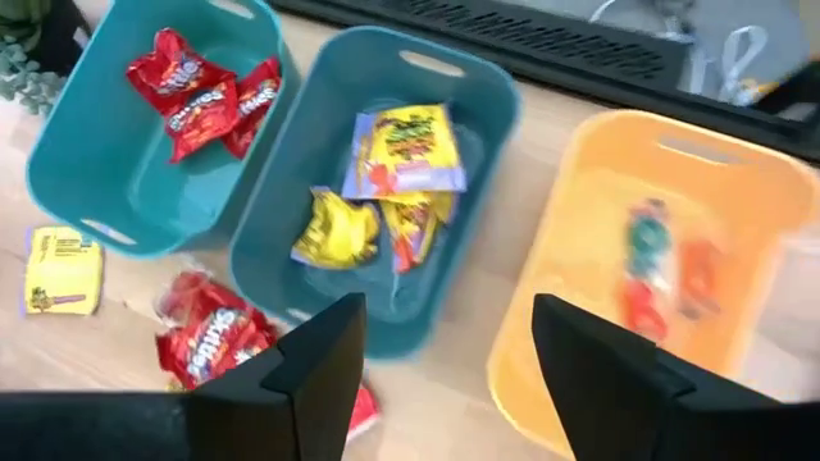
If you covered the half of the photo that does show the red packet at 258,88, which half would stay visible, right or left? right
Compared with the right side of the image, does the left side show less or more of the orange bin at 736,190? less
